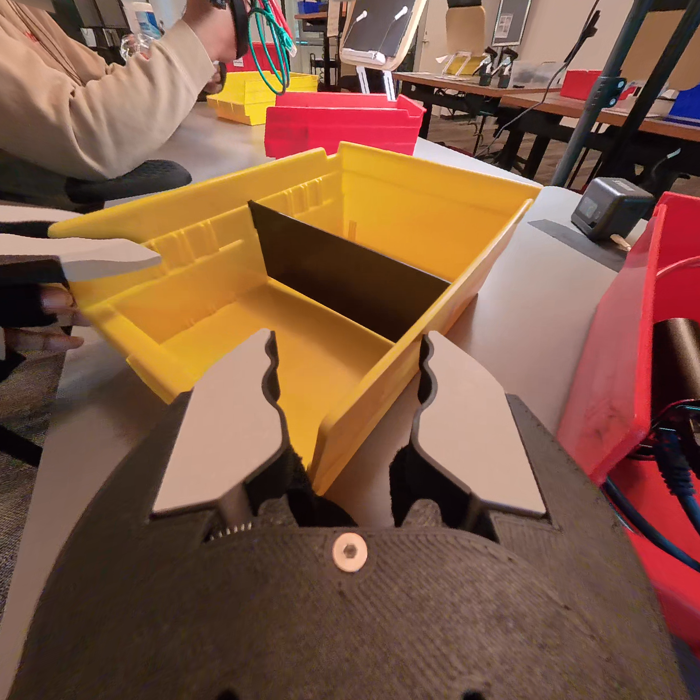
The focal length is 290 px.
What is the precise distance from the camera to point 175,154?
647mm

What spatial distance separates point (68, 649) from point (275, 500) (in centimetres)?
3.4

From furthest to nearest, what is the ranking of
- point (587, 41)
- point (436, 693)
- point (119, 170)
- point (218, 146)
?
point (587, 41) → point (218, 146) → point (119, 170) → point (436, 693)

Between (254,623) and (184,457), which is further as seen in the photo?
(184,457)

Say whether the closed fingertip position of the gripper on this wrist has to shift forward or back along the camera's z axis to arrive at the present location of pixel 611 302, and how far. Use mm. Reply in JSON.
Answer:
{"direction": "forward", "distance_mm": 80}

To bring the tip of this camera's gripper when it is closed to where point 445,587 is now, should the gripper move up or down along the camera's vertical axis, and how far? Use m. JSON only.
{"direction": "down", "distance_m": 0.045}

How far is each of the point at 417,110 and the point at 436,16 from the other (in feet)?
20.82

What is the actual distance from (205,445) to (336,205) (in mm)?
331

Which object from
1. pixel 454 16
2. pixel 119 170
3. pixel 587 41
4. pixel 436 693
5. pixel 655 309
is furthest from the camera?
pixel 587 41

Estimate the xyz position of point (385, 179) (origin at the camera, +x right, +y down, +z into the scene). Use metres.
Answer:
(0.037, -0.178, 0.307)

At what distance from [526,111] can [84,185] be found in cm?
203.6

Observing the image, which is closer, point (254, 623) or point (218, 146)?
point (254, 623)

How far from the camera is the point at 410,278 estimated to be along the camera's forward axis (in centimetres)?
19.9

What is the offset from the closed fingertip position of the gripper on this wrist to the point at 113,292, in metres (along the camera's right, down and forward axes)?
(-0.160, -0.030, 0.054)

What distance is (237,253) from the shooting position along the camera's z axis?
26.6 centimetres

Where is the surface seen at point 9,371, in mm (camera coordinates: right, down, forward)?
(-222, 14, 192)

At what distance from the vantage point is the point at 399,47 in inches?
25.07

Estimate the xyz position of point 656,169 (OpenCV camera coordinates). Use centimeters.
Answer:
(123.7, -72.9, 118.7)

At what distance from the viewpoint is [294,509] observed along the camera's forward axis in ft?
0.50

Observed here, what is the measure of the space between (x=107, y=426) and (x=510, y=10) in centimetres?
412.4

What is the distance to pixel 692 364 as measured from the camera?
14.3cm

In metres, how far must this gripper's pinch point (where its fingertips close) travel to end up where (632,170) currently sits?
2.03

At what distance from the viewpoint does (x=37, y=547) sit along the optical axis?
151 mm

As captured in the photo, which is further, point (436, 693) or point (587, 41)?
point (587, 41)

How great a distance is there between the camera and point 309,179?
0.30 metres

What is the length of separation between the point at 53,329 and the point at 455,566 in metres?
0.30

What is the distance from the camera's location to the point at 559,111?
141.1 cm
